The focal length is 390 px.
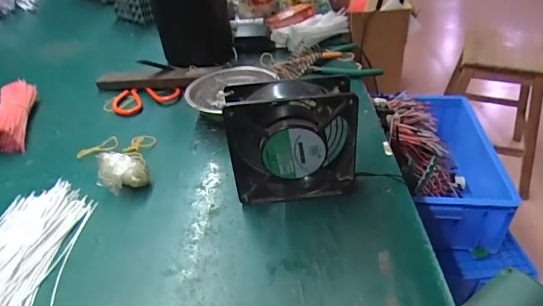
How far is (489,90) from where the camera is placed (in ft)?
6.147

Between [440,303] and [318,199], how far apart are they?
0.152 metres

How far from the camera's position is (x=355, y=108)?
0.343 metres

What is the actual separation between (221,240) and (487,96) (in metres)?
1.944

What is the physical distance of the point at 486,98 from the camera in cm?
190.7

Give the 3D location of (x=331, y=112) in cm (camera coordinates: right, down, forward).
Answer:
(5.4, -3.7, 34.6)

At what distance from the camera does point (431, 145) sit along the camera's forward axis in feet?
3.430

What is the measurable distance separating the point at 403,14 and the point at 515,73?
823 mm

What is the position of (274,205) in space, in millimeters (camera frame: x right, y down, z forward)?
(4, 54, 400)

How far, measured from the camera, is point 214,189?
1.416 ft

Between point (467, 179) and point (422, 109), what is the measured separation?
0.258 m

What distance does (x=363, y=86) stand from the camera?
1.919 ft

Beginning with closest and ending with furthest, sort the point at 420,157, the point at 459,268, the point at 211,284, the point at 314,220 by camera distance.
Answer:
1. the point at 211,284
2. the point at 314,220
3. the point at 459,268
4. the point at 420,157

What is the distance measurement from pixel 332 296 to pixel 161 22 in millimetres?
589

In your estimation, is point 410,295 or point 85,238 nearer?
point 410,295

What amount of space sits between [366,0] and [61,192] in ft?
5.821

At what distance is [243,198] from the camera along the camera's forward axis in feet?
1.317

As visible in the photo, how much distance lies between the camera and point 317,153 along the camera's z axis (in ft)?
1.206

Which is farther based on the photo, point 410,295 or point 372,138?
point 372,138

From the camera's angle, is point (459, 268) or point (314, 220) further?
point (459, 268)

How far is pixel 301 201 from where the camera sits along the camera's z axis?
1.325 feet

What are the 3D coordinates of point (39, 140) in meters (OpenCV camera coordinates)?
(-0.308, -0.016, 0.549)

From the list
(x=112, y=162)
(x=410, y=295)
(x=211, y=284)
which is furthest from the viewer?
(x=112, y=162)
